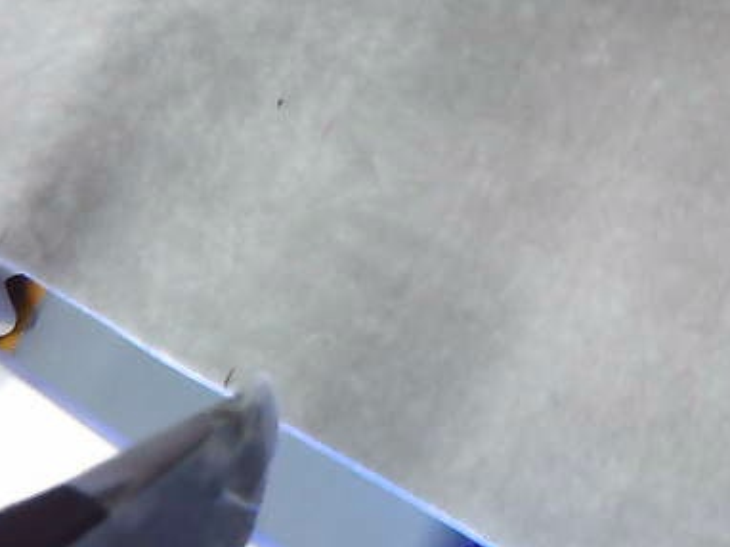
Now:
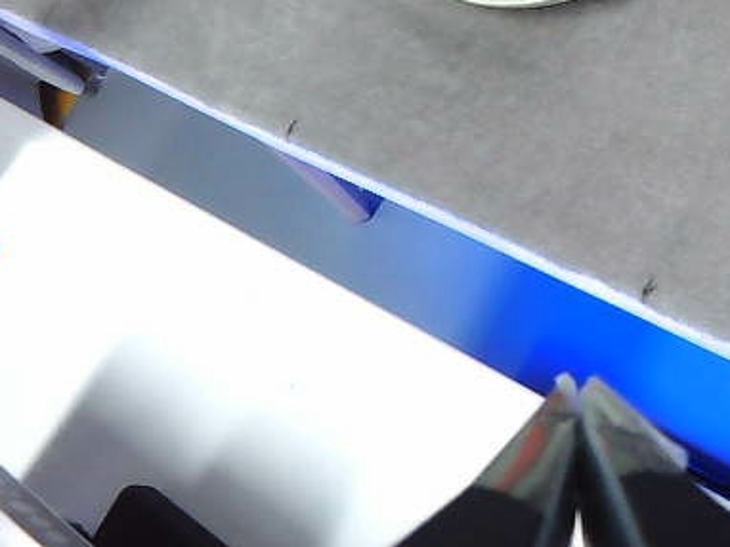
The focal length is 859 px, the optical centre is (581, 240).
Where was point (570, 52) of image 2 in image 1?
[506, 301]
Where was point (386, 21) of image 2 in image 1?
[323, 261]
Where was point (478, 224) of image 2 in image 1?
[414, 498]
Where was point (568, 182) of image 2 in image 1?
[505, 452]
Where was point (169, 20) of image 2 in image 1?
[112, 253]
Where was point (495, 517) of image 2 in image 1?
on the gripper
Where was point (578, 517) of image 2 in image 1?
on the gripper
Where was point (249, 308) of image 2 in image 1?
out of view
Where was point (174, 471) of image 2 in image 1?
out of view
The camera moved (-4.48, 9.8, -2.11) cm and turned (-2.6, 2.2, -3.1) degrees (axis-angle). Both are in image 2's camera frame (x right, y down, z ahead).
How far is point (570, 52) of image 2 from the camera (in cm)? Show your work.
In image 1: (506, 301)
Lens distortion: small
Corrected for the turn = (506, 301) rotated by (2.6, -2.2, 3.1) degrees = (471, 257)
Shift in y = 257 - 52 = 205 px
Pixels from centre = 257 - 240 = 17 px
Depth = (focal length · move down - pixels from centre · move ahead) / shift = (859 · 9.8 - 17 · (-2.11)) / 205 = (8418.2 - (-35.87)) / 205 = 8454.07 / 205 = 41.2 cm
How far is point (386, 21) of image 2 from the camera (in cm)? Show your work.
In image 1: (323, 261)
Lens distortion: small
Corrected for the turn = (323, 261) rotated by (2.6, -2.2, 3.1) degrees = (287, 207)
Shift in y = 207 - 21 = 186 px
Pixels from centre = 207 - 240 = -33 px
Depth = (focal length · move down - pixels from centre · move ahead) / shift = (859 · 9.8 - (-33) · (-2.11)) / 186 = (8418.2 - 69.63) / 186 = 8348.57 / 186 = 44.9 cm
